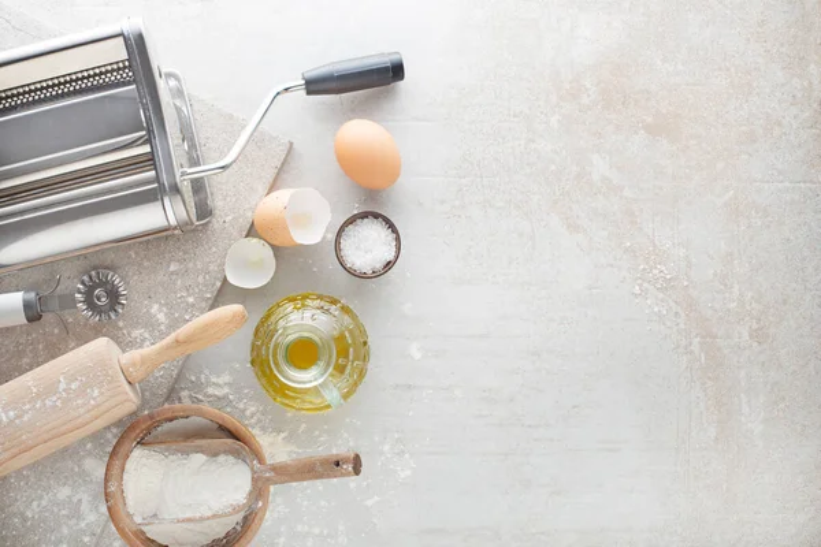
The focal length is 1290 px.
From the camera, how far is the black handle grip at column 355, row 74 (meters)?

Roughly 0.99 m from the viewpoint.

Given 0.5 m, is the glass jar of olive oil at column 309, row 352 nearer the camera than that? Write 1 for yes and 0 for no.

0

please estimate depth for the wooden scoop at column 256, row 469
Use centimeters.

The depth is 91 cm.

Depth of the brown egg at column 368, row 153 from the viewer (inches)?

The brown egg at column 368, row 153 sits about 38 in away.

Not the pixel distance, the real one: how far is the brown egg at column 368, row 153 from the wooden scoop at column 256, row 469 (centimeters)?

My estimate is 25 cm.

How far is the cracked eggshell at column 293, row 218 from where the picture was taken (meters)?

The depth is 0.98 m.

